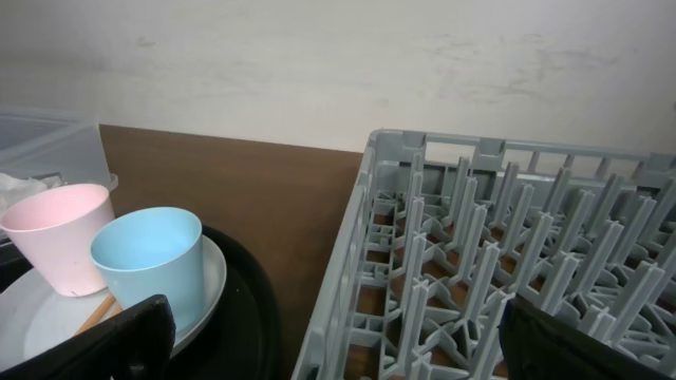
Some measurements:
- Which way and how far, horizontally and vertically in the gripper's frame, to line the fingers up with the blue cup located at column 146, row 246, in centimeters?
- 16.1 cm to the left, 9.3 cm down
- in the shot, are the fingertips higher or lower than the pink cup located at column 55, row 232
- lower
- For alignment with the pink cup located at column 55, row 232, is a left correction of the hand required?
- yes
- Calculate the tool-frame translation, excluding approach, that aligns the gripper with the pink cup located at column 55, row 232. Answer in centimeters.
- 21.9 cm to the left, 7.0 cm down
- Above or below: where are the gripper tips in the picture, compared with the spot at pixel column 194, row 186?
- below
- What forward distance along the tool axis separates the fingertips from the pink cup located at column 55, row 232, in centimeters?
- around 15.3 cm
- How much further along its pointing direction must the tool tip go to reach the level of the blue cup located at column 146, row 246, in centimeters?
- around 17.0 cm
